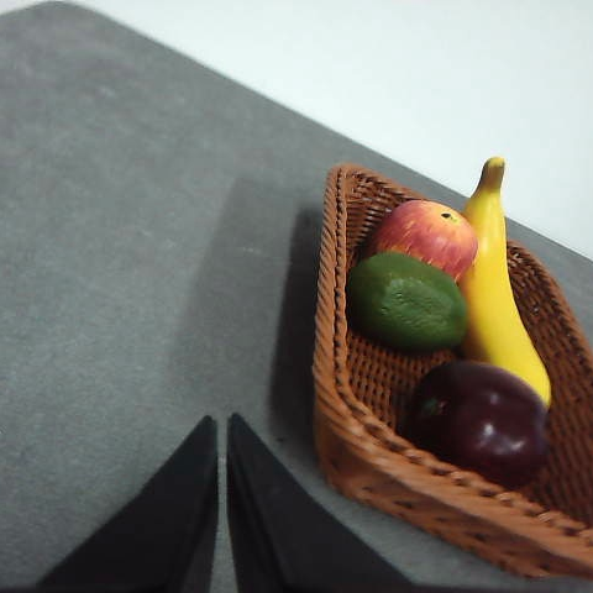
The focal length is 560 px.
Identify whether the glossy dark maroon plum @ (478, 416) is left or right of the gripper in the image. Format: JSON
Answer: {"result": "right"}
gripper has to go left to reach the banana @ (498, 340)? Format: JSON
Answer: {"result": false}
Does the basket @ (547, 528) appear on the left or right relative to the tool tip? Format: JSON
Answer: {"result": "right"}
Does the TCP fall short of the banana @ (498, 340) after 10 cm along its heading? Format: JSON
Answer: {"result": true}
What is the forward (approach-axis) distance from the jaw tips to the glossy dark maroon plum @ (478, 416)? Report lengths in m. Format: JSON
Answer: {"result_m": 0.123}
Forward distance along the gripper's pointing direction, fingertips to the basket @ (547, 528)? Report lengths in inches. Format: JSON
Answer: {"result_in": 2.8}
